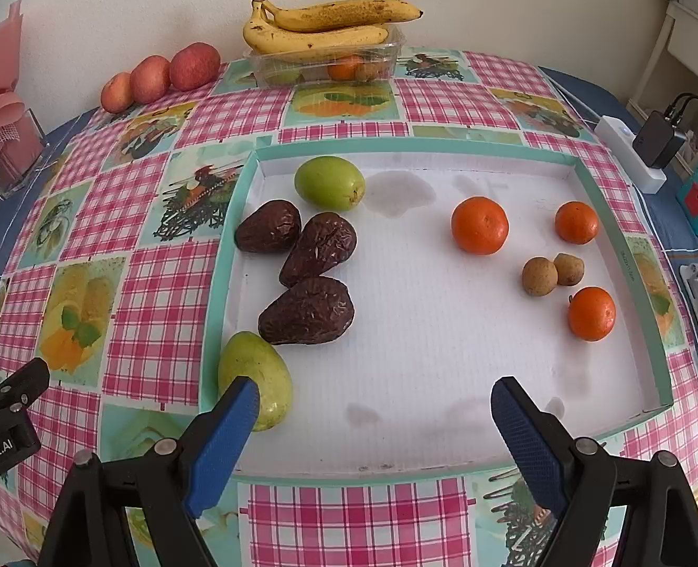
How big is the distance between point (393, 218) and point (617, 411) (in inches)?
8.54

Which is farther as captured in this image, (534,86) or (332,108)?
(534,86)

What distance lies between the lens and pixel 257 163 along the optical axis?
0.245 m

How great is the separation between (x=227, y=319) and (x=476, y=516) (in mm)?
188

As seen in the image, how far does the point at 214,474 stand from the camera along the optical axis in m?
0.068

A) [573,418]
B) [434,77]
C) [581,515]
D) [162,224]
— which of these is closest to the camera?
[581,515]

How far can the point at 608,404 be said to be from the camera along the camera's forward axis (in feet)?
0.503

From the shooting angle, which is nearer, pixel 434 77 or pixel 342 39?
pixel 342 39

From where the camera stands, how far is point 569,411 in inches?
6.14

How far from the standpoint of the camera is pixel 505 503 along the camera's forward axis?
0.136m

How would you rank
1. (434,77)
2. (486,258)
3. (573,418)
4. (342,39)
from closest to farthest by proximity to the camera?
(573,418) → (486,258) → (342,39) → (434,77)

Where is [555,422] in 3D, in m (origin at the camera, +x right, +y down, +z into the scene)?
(0.056, 0.038, 0.069)

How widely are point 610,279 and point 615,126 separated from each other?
0.821 ft

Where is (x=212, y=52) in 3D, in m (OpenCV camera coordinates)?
(-0.206, -0.336, 0.348)

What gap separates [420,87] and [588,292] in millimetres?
298

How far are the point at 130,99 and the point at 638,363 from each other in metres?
0.714

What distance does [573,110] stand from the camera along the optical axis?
32.5cm

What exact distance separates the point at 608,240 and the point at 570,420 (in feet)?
0.496

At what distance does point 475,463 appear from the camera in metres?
0.149

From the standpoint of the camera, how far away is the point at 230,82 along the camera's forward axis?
0.373 metres

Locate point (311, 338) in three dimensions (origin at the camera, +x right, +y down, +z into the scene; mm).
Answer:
(-20, 29, 170)

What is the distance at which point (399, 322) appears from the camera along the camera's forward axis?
191 millimetres
